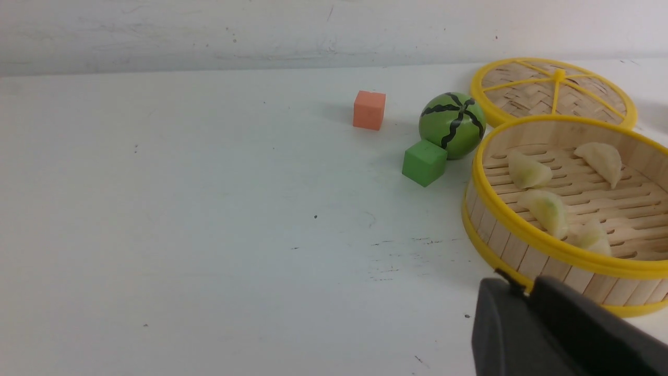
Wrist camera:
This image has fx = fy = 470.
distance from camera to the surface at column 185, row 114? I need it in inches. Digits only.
24.7
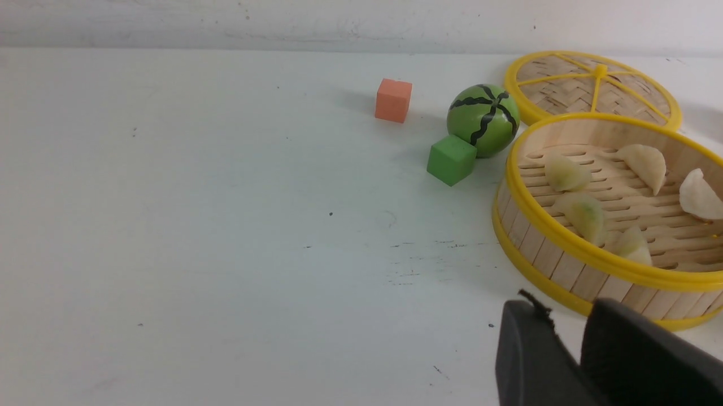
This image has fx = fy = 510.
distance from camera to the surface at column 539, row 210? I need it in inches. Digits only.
16.2
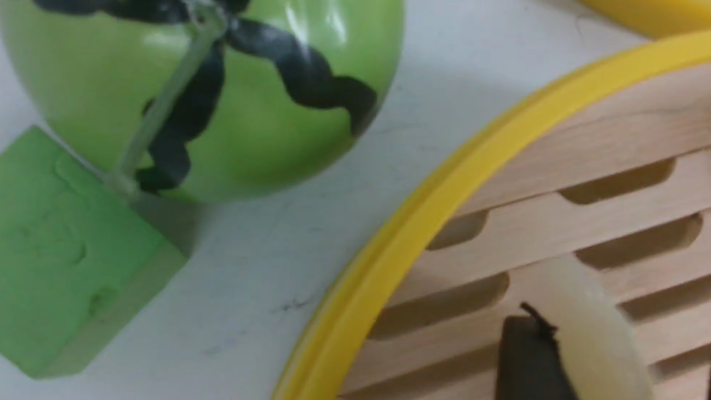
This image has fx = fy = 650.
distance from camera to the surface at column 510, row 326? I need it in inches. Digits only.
4.4
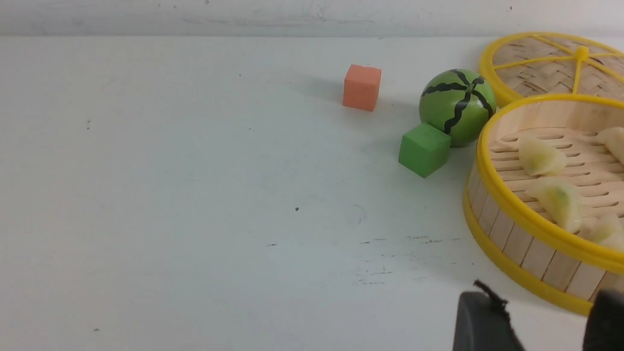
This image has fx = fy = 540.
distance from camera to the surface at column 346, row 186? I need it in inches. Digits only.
20.1
